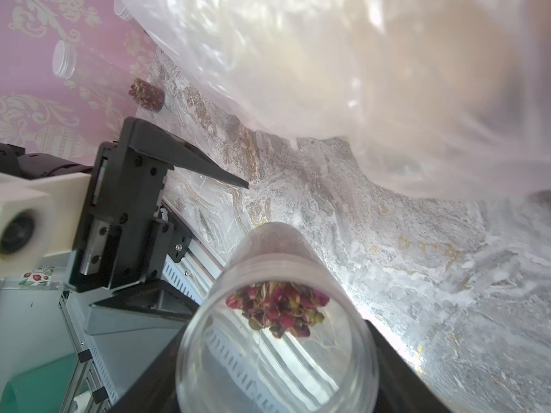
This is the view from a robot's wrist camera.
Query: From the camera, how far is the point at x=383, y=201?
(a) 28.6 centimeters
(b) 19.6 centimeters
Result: (a)
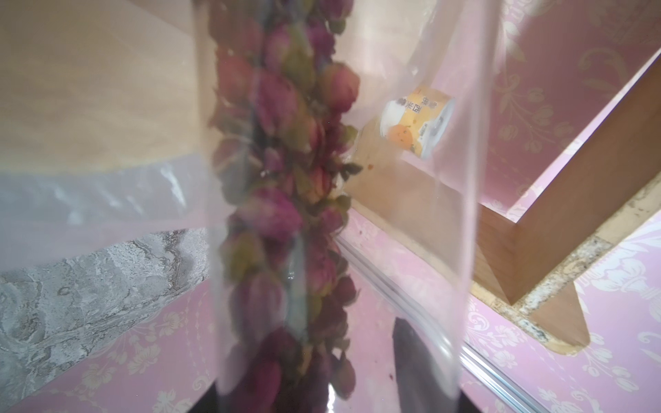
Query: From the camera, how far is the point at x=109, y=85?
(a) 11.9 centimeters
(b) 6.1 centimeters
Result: (b)
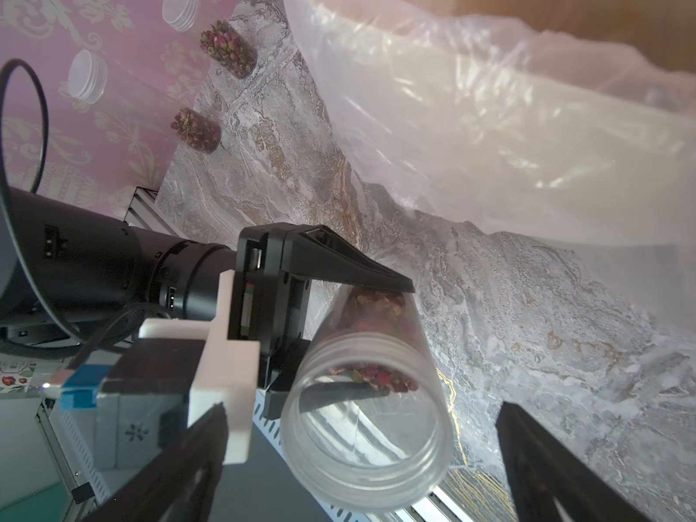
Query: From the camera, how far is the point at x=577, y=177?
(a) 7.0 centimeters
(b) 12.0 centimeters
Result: (a)
